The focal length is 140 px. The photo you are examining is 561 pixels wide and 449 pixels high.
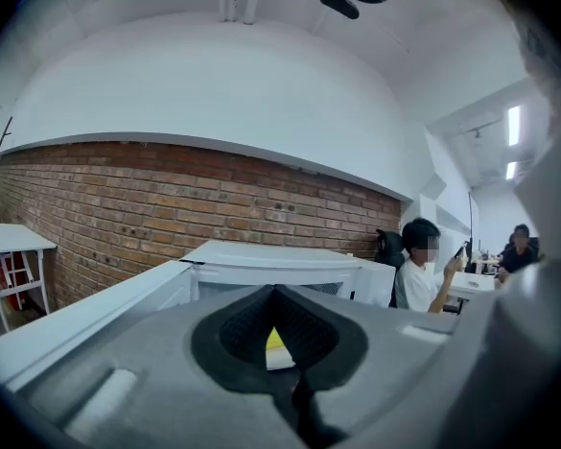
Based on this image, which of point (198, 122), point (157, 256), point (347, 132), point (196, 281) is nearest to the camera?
point (196, 281)

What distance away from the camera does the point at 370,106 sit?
2.802 feet

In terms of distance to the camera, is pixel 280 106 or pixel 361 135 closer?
pixel 280 106

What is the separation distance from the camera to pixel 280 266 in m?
0.24

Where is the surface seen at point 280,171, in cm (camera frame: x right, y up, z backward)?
(0.1, 28.9, -75.2)

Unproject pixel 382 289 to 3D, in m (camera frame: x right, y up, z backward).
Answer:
(0.227, -0.146, -0.274)

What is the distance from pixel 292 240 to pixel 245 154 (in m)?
0.50

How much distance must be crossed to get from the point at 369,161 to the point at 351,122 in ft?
0.94

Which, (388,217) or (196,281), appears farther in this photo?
(388,217)

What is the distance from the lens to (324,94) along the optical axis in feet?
2.34

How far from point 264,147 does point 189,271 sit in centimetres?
59.0

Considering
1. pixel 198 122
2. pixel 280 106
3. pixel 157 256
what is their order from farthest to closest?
pixel 280 106, pixel 157 256, pixel 198 122

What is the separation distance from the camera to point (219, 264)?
0.20 m

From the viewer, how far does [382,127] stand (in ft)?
2.86

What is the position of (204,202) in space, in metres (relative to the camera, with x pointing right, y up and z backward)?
(-0.361, 0.101, -0.635)

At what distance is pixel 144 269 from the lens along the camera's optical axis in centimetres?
53.4

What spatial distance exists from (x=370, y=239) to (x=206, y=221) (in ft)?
3.44

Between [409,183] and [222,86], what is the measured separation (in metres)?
1.47

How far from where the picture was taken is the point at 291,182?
771mm

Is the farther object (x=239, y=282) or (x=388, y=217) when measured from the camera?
(x=388, y=217)

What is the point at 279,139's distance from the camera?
0.61m

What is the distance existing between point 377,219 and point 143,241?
1.46 meters

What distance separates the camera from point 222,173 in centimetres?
65.9
